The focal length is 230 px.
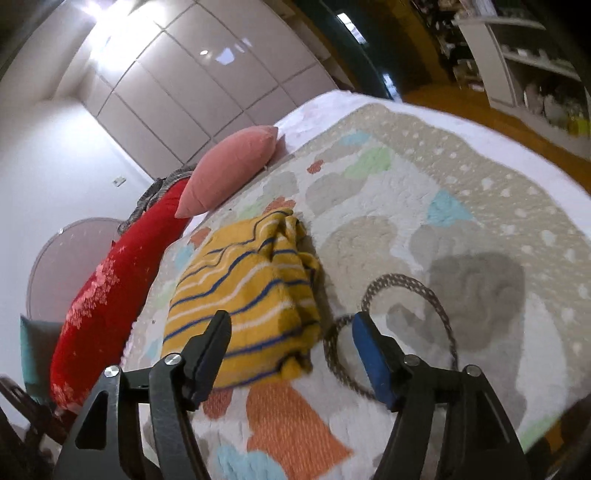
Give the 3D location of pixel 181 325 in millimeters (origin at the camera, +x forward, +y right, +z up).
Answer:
(219, -120, -77)

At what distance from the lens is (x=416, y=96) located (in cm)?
169.1

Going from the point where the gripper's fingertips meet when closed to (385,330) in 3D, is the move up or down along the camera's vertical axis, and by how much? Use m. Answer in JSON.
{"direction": "down", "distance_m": 0.023}

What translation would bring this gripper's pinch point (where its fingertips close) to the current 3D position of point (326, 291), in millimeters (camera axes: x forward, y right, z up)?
(97, 34, -1)

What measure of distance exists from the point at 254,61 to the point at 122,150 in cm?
175.7

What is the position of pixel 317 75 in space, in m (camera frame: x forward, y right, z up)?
(1.618, 0.238, 1.664)

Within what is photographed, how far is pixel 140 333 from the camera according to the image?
503mm

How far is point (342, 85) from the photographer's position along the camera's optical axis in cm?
204.1

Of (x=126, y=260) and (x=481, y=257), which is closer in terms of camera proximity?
(x=481, y=257)

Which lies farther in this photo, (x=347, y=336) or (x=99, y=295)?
(x=99, y=295)

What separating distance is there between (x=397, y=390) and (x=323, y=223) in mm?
255

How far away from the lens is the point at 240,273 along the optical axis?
19.9 centimetres

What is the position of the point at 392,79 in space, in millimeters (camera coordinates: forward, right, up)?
(2102, 1335, 2304)

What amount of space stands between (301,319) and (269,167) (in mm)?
594

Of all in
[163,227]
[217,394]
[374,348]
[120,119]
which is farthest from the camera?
[120,119]

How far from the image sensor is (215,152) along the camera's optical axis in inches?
25.99

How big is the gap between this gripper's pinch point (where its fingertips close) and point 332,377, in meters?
0.079

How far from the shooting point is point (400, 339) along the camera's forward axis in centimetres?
14.7

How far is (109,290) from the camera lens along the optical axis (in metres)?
0.552

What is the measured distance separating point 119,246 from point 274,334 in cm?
83.2

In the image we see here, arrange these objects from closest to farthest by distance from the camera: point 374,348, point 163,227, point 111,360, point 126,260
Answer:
1. point 374,348
2. point 111,360
3. point 126,260
4. point 163,227

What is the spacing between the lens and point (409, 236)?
19.8 cm

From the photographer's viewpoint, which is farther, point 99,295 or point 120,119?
point 120,119

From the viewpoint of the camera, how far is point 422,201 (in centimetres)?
21.1

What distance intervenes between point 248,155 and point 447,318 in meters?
0.629

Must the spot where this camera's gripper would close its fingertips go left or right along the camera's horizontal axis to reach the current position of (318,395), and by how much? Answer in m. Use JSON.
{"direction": "right", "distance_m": 0.021}

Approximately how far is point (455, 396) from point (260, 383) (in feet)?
0.610
